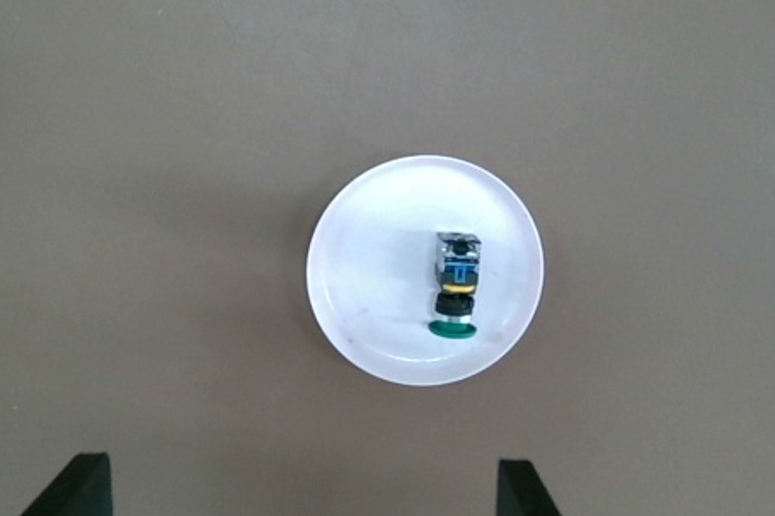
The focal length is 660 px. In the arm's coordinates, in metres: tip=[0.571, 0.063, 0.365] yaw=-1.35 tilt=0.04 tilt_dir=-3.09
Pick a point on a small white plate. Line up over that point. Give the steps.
Small white plate: pixel (373, 240)
Spot straight below the gripper: (338, 237)
Offset right in the image ≈ 0.028 m
Offset up in the image ≈ -0.003 m
Image right, in the arm's axes = (cos(yaw), sin(yaw)) = (cos(-1.35), sin(-1.35)) = (0.219, -0.976)
Image up, in the arm's axes = (-sin(yaw), cos(yaw)) = (0.976, 0.219)
Move = offset right · image right + offset up · image up = 0.028 · (0.219, -0.976) + (-0.003) · (0.976, 0.219) = (0.003, -0.028) m
New position = tip + move = (0.571, 0.063) + (0.003, -0.028) = (0.574, 0.035) m
Length of the move = √(0.003² + (-0.028)²) = 0.028 m
Lined up to begin with (within 0.02 m)? 0.028 ≥ 0.02, so no
